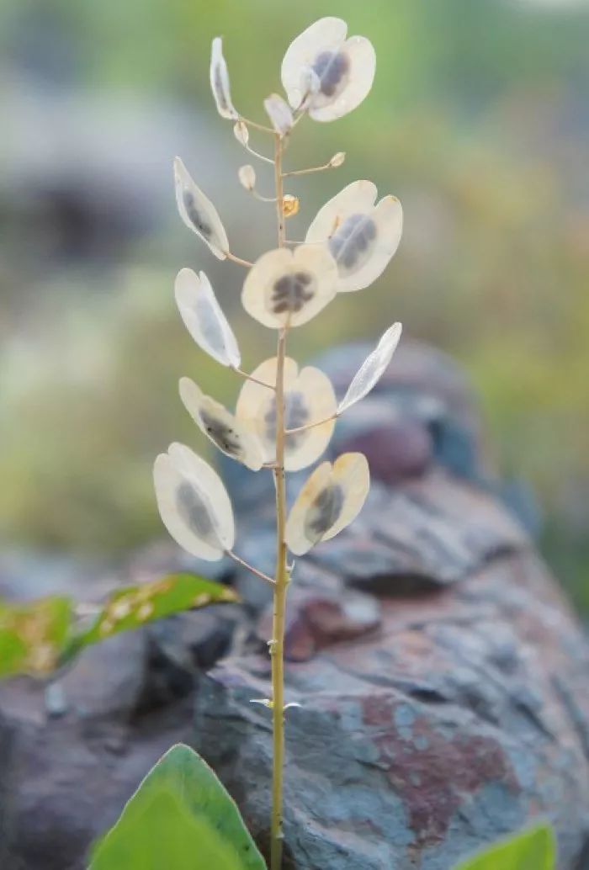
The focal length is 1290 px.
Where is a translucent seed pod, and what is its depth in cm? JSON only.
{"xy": [297, 411], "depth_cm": 14.0}
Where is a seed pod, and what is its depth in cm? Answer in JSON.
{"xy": [193, 503], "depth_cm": 13.4}
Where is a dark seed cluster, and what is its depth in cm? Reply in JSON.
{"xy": [194, 511], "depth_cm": 13.4}
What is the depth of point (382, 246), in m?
0.13
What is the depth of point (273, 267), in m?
0.12
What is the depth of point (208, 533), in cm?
13.5
